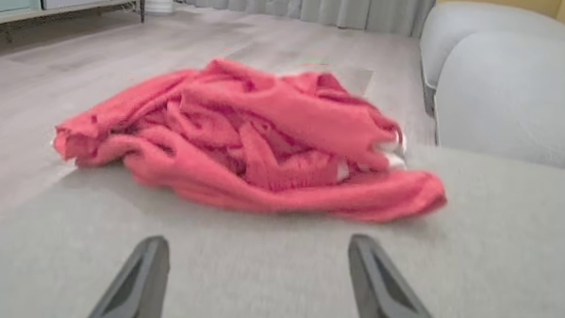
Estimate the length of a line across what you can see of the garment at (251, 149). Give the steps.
Real size ≈ 9.9 cm
Endpoints: (244, 211), (262, 70)
Size in pixels = √((262 − 244)² + (211 − 70)²) = 142 px
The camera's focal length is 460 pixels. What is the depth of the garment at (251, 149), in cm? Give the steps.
Depth = focal length × real size / size in pixels = 460 × 9.9 / 142 = 32.1 cm
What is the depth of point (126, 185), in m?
0.34
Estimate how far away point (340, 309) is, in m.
0.24
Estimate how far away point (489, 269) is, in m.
0.27
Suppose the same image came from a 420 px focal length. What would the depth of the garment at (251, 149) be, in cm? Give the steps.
Depth = focal length × real size / size in pixels = 420 × 9.9 / 142 = 29.3 cm
